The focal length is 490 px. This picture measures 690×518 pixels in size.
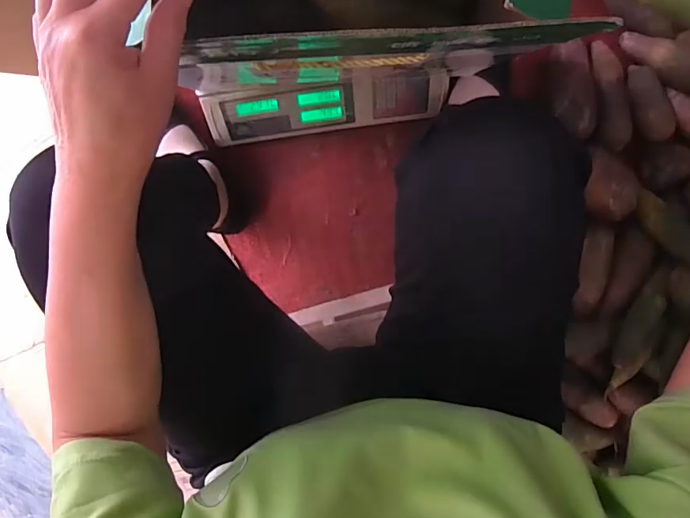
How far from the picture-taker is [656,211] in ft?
2.125

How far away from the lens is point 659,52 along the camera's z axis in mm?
587

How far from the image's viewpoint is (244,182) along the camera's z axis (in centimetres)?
69.8

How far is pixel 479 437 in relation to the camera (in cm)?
30.1

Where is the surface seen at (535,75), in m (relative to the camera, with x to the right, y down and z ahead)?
(0.275, -0.255, 0.620)

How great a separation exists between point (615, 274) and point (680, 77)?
33.5cm

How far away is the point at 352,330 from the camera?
0.563 metres

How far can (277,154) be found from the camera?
26.95 inches

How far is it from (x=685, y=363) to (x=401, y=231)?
25.5 cm

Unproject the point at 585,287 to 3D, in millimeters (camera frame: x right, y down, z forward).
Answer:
(374, 56, 694)

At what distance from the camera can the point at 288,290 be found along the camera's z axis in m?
0.744

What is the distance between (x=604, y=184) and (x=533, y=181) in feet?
1.362

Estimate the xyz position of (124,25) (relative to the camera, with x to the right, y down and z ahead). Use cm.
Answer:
(-9.9, -9.9, 18.0)

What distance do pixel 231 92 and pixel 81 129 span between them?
0.425m

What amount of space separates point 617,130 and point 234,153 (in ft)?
1.871

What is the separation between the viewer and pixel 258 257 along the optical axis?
0.736 m

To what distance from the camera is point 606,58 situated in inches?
23.72
